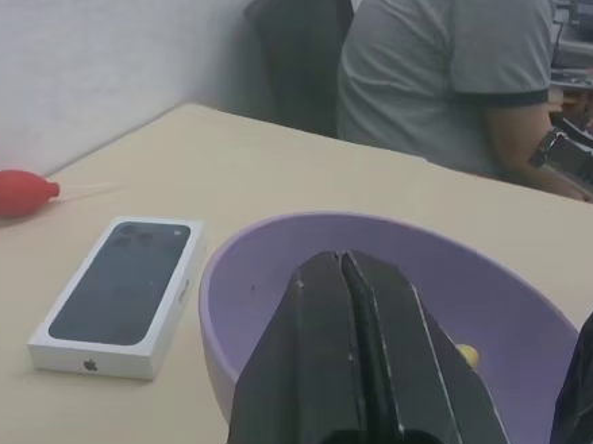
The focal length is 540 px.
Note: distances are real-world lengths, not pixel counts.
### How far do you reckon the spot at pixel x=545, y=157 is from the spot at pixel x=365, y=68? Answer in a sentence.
That's roughly 74.4cm.

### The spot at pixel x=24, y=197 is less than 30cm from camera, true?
nope

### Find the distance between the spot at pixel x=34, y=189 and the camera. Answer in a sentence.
Its depth is about 55.8cm.

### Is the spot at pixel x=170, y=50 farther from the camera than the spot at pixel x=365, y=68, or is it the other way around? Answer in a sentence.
That would be the spot at pixel x=365, y=68.

